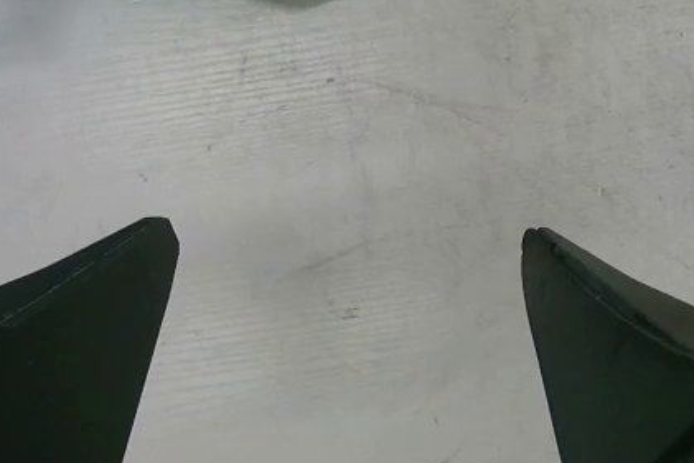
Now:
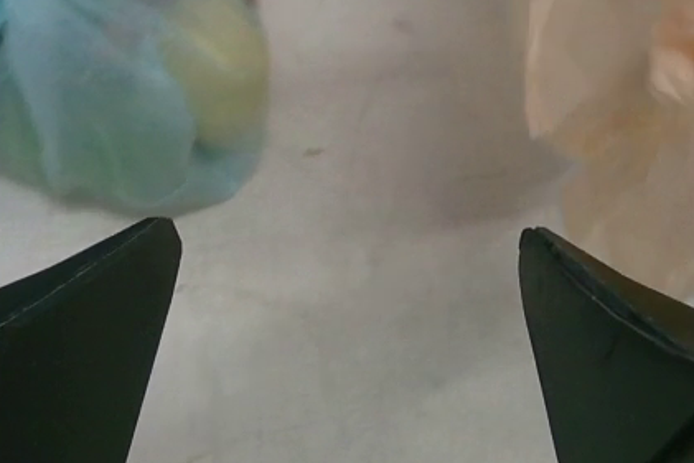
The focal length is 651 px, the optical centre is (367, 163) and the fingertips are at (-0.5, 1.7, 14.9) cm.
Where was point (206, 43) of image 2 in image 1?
out of view
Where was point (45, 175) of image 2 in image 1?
out of view
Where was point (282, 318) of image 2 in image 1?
[439, 116]
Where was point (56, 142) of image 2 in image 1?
out of view
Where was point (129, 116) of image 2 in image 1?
out of view
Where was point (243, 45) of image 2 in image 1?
out of view
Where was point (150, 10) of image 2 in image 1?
out of view
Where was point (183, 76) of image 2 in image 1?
out of view
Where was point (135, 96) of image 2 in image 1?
out of view
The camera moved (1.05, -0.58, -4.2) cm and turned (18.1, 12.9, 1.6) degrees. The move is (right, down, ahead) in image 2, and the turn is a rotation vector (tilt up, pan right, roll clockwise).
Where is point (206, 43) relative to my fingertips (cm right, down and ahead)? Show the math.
In image 1: out of view, so can't triangulate
Depth by eye ≈ 34.3 cm
Right of the camera = (x - centre x) · depth / focal length = (206 - 367) · 34.3 / 651 = -8.5 cm
Down from the camera = (y - centre y) · depth / focal length = (43 - 163) · 34.3 / 651 = -6.3 cm
Offset = (right, down, depth) - fingertips = (-8.5, -6.3, 34.3) - (-0.5, 1.7, 14.9) = (-8.0, -8.0, 19.4) cm
Between the fingers? no
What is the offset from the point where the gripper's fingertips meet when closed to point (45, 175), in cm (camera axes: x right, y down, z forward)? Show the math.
In image 1: out of view, so can't triangulate
Depth by eye ≈ 34.2 cm
Right of the camera ≈ -17.1 cm
Down from the camera ≈ 0.6 cm
Offset = (right, down, depth) - fingertips = (-17.1, 0.6, 34.2) - (-0.5, 1.7, 14.9) = (-16.6, -1.1, 19.3) cm
Between the fingers? no
